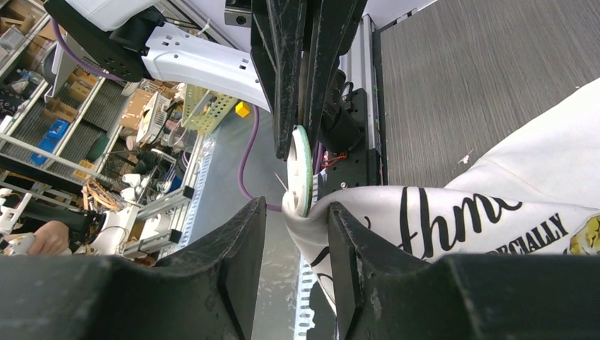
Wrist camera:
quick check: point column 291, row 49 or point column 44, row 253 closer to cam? point column 291, row 49
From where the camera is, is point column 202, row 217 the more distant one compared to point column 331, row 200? yes
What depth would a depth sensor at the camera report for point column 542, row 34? approximately 14.5 inches
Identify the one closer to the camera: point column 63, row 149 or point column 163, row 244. point column 163, row 244
